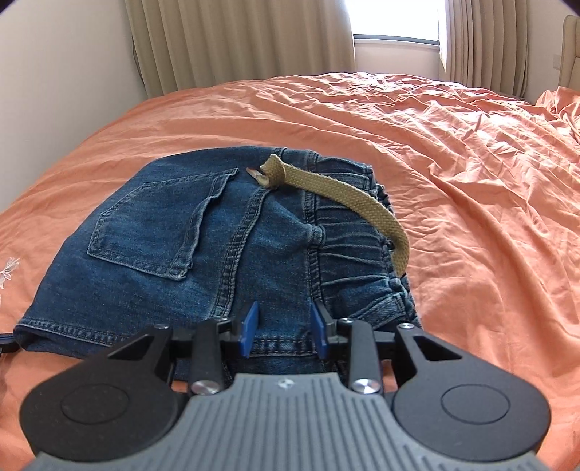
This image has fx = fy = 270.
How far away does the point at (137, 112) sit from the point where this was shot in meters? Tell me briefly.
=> The point at (137, 112) sits about 0.818 metres away.
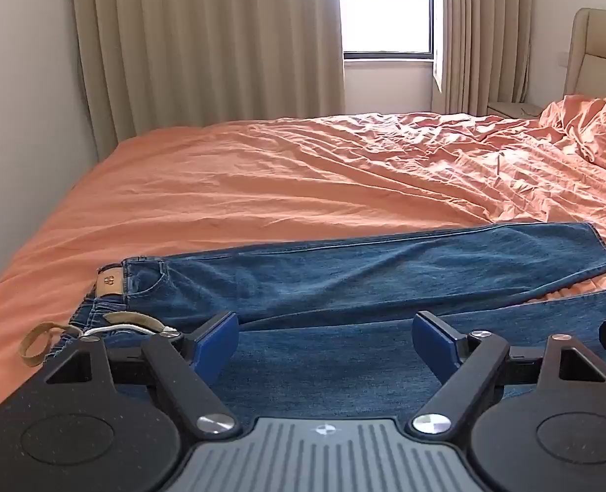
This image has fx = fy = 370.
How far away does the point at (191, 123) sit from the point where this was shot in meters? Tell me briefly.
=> The point at (191, 123) sits about 1.788 metres away.
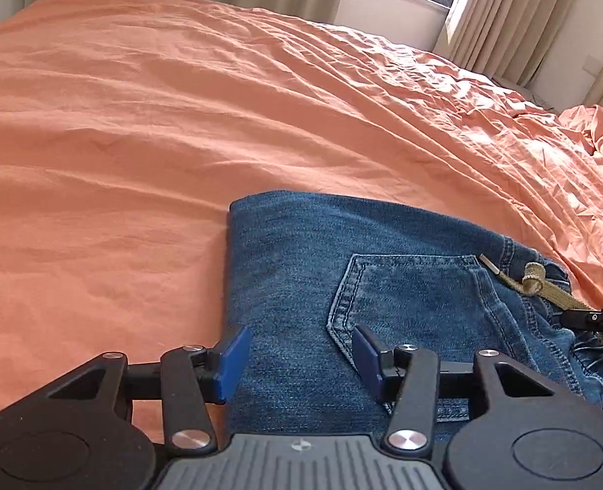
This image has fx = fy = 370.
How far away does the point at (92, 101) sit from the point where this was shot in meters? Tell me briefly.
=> The point at (92, 101) sits about 0.360 metres away.
